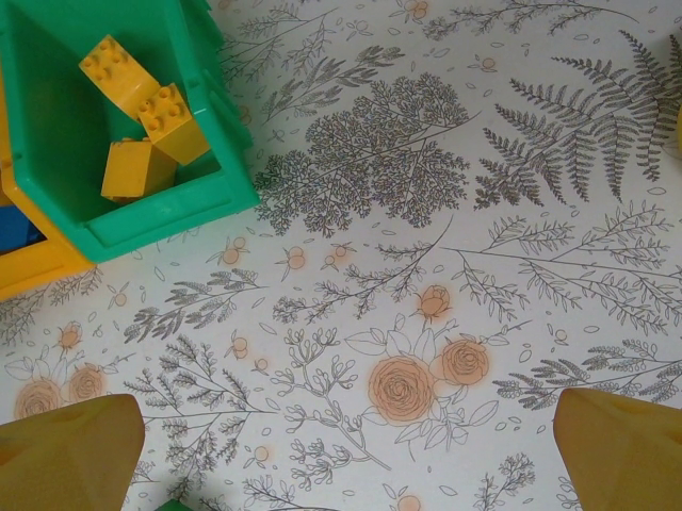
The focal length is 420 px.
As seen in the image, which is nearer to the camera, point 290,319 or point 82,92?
point 290,319

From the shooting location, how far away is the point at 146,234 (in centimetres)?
26.4

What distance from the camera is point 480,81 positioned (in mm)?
273

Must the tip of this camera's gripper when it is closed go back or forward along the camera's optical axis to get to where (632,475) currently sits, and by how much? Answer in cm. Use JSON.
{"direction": "back", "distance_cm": 2.3}

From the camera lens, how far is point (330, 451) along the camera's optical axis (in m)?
0.252

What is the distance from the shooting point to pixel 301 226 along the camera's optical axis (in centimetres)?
28.1

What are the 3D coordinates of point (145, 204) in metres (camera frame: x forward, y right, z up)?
(0.255, -0.122, 0.031)

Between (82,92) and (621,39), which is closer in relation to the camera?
(621,39)

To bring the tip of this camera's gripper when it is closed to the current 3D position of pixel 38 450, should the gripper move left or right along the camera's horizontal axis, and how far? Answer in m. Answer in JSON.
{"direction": "left", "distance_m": 0.050}

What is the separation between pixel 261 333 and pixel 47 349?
0.169 meters

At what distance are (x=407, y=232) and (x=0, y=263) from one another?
0.267m

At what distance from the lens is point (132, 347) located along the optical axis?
0.291m

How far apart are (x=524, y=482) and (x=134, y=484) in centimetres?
24.5

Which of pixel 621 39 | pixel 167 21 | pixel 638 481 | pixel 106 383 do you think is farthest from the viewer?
pixel 106 383

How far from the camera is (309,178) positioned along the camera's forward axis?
28.6cm

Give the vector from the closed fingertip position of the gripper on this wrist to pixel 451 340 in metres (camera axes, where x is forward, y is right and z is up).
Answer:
(0.156, 0.063, -0.015)

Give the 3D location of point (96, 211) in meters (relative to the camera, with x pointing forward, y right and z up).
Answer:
(0.274, -0.164, 0.029)

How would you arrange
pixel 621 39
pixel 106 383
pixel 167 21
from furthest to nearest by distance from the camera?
1. pixel 106 383
2. pixel 621 39
3. pixel 167 21

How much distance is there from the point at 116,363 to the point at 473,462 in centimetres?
24.4

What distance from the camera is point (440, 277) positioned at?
25.7cm

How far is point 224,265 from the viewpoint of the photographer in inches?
11.32

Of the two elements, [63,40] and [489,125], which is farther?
[63,40]

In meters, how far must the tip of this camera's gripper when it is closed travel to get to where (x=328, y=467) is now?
0.183

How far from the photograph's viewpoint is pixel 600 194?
0.808 feet

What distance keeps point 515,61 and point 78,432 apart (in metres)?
0.300

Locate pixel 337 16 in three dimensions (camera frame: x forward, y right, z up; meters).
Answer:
(0.304, -0.005, 0.176)

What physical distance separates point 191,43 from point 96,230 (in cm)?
12.8
